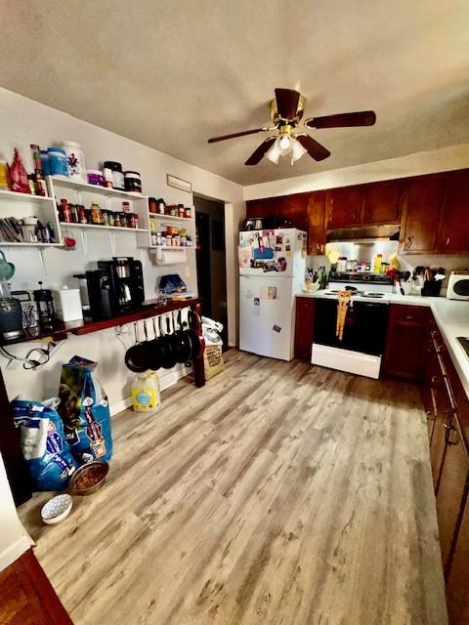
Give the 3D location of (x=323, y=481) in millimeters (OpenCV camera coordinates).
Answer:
(561, 1064, 1586)

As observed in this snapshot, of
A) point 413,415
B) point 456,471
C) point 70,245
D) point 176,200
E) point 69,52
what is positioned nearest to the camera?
point 456,471

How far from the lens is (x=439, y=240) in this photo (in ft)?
8.46

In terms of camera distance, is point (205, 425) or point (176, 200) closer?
point (205, 425)

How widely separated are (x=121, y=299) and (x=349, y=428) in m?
2.08

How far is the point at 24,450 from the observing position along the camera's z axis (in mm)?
1461

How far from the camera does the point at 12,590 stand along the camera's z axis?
1.07 meters

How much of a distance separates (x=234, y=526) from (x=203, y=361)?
5.04 feet

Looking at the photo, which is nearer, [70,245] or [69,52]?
[69,52]

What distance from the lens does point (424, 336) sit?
2.49 m

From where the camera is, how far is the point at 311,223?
3266 millimetres

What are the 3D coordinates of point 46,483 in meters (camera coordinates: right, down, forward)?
(-1.11, 1.01, 1.49)

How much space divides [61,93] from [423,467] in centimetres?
330

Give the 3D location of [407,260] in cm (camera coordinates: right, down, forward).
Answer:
(202, -61, 294)

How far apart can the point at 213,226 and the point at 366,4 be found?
11.3 feet

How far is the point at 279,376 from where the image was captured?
2.92 meters

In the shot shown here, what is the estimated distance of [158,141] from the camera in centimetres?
221

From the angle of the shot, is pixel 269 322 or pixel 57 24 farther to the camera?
pixel 269 322

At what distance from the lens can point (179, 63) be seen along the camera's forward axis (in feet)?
4.33

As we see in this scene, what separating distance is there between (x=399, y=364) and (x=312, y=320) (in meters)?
1.01

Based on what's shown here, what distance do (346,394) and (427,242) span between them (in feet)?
5.89

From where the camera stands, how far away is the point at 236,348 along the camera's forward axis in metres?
3.83

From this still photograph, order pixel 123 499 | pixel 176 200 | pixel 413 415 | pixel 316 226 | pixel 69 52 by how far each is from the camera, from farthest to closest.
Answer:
pixel 316 226 → pixel 176 200 → pixel 413 415 → pixel 123 499 → pixel 69 52
